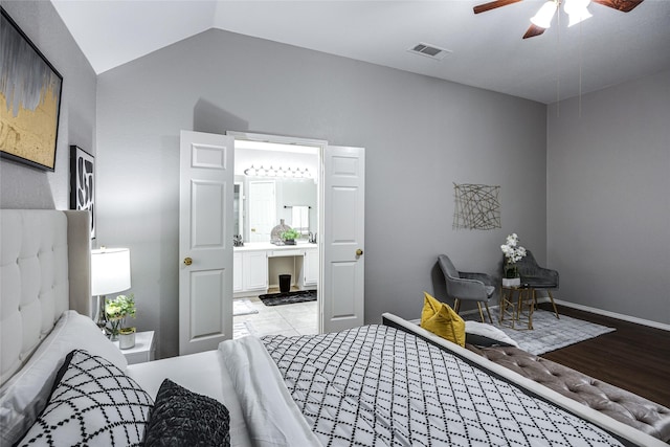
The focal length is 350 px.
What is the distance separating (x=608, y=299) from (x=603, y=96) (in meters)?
2.72

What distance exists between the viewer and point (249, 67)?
3.37m

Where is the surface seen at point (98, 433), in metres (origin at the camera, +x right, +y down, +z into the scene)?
(-0.55, 0.49, 0.81)

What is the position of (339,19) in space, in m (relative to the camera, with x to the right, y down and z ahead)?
(0.04, -1.79, 3.04)

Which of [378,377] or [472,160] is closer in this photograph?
[378,377]

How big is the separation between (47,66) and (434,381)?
222 cm

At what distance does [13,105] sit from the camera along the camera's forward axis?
4.17 feet

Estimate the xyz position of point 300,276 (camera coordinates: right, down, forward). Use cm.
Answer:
(-58, 91, 593)

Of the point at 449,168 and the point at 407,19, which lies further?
the point at 449,168

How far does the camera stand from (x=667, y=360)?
3.23 metres

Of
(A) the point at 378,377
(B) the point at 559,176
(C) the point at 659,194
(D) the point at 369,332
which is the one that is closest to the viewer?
(A) the point at 378,377

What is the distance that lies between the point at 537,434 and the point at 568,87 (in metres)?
5.00

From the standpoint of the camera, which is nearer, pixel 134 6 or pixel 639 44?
pixel 134 6

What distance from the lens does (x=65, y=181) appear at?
6.49 feet

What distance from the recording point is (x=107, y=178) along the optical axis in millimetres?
2838

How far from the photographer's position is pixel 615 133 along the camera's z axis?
4.55 meters

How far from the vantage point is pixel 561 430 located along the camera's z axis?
116 cm

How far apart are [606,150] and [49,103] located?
229 inches

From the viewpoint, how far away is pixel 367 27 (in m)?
3.19

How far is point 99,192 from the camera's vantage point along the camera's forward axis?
281 cm

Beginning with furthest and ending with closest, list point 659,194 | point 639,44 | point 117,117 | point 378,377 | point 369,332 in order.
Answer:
1. point 659,194
2. point 639,44
3. point 117,117
4. point 369,332
5. point 378,377

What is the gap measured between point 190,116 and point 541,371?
328 cm

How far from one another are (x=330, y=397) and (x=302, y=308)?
371 centimetres
